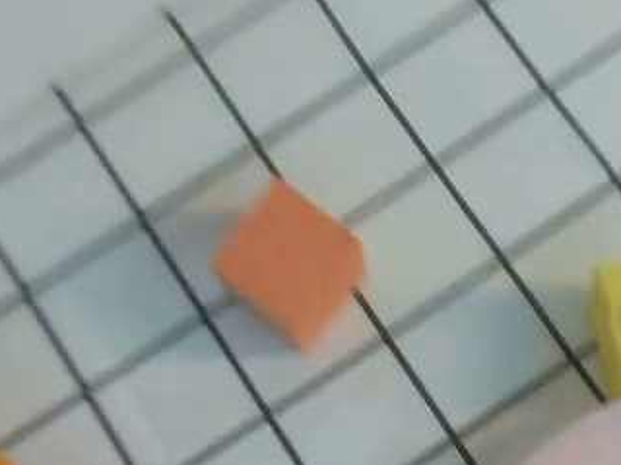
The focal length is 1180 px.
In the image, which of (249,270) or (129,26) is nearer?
(249,270)

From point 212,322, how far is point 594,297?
13.8cm

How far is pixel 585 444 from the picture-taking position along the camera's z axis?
38.5 cm

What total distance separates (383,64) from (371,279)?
8.6cm

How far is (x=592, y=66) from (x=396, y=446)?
163mm

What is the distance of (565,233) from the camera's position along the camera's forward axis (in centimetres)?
43.3

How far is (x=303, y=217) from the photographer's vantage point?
0.40 metres

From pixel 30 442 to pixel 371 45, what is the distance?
197 millimetres

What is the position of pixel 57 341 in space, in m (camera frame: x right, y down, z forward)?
(-0.093, 0.041, 0.436)

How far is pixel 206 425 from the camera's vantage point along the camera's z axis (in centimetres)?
42.3

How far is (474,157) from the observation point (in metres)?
0.45

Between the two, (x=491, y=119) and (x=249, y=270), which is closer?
(x=249, y=270)

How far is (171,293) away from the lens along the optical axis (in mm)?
439

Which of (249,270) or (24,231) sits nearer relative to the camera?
(249,270)

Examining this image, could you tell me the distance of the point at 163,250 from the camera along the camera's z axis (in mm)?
443

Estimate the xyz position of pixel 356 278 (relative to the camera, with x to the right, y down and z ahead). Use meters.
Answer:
(0.015, 0.015, 0.397)

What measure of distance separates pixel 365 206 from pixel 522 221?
0.06 m

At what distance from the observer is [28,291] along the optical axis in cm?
44.2

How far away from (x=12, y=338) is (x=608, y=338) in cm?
21.4

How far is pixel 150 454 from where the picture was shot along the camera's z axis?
1.380ft

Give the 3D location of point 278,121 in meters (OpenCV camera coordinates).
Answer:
(-0.012, -0.043, 0.455)
